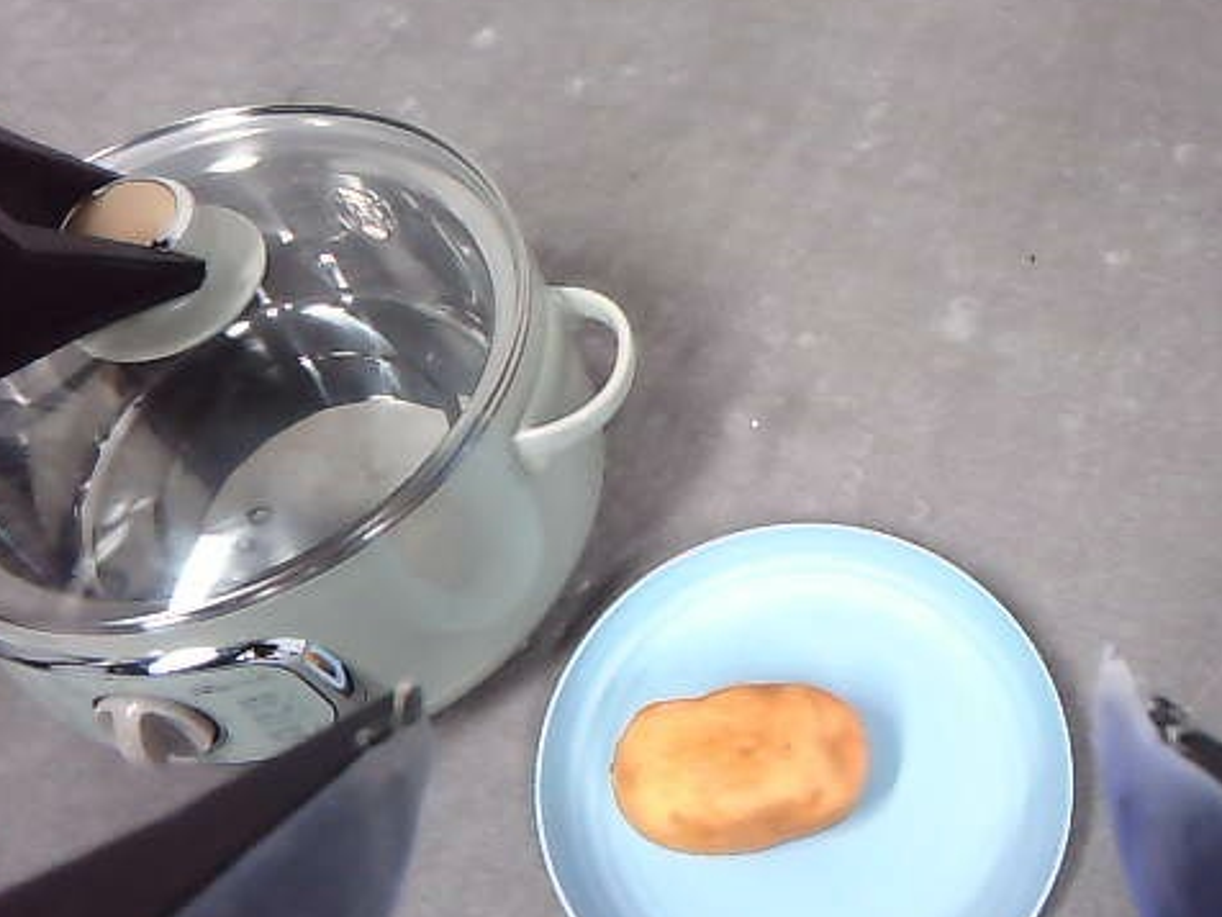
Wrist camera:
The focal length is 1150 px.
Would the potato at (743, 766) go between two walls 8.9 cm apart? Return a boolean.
true
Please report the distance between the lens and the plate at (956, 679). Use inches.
18.2 in
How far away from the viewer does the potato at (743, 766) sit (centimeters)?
39.9 cm
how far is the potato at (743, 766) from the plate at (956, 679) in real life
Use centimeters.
10.7 cm
